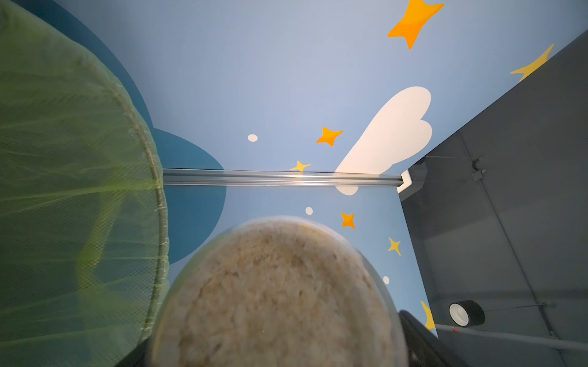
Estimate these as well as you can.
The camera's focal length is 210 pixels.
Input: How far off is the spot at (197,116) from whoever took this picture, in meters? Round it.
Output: 0.42
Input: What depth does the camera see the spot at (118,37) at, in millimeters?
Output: 289
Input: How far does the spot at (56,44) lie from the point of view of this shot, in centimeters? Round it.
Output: 12
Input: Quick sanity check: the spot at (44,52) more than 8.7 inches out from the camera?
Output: No.
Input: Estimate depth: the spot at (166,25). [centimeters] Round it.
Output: 28
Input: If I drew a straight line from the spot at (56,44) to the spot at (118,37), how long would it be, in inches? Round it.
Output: 10
